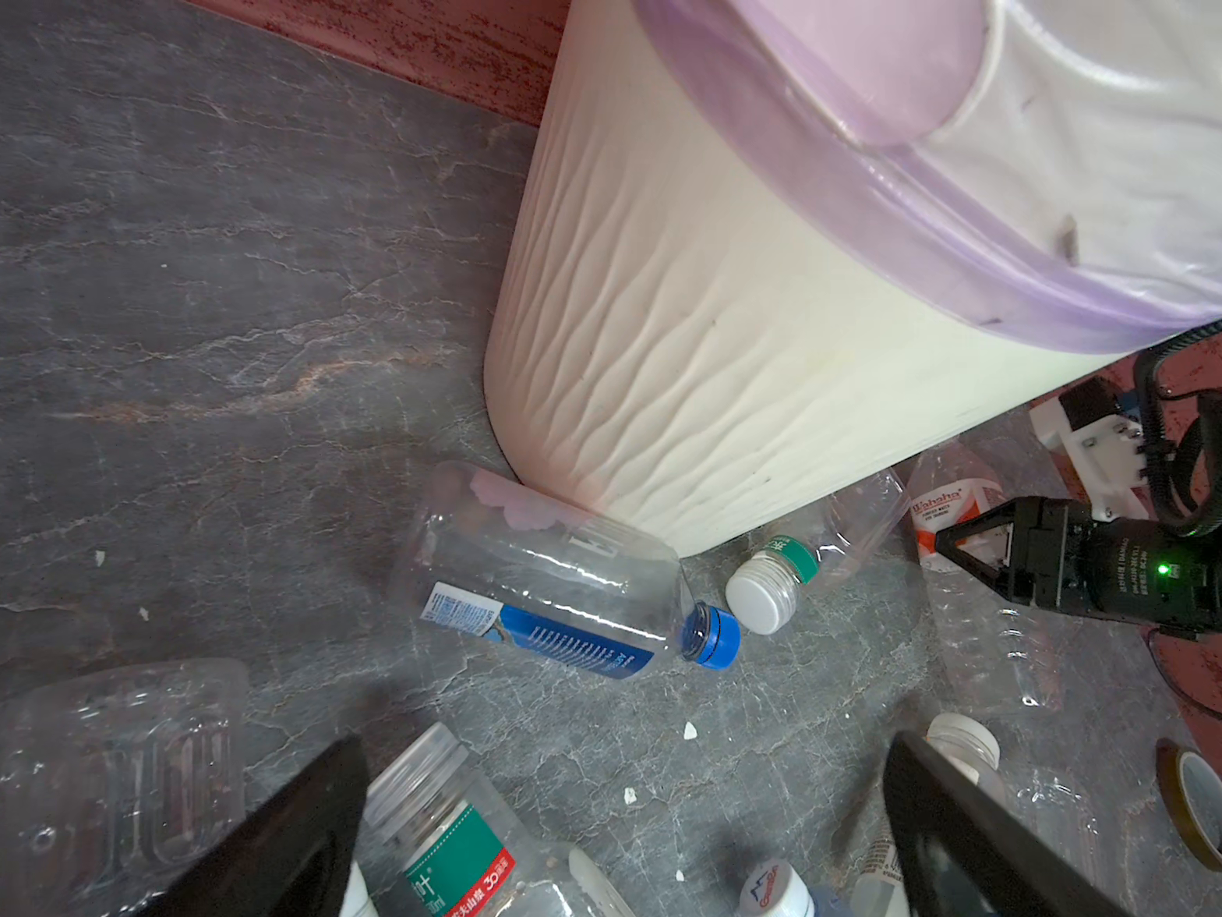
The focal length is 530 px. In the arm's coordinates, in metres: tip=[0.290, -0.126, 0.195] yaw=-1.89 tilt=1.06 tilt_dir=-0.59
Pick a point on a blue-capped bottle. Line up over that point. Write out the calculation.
Blue-capped bottle: pixel (518, 570)
Going straight down, the gripper lands at: (462, 785)
Error right in the image ≈ 0.009 m
Error up in the image ≈ 0.076 m
Image right, in the arm's axes = (cos(yaw), sin(yaw)) = (cos(-1.89), sin(-1.89)) = (-0.314, -0.949)
Image up, in the arm's axes = (-sin(yaw), cos(yaw)) = (0.949, -0.314)
Move = error right × image right + error up × image up = 0.009 × (-0.314, -0.949) + 0.076 × (0.949, -0.314) = (0.069, -0.032) m
Goal = tip + move = (0.290, -0.126) + (0.069, -0.032) = (0.359, -0.158) m
Distance to move = √(0.069² + (-0.032)²) = 0.076 m
Already lined up (within 0.02 m)? 0.076 ≥ 0.02, so no
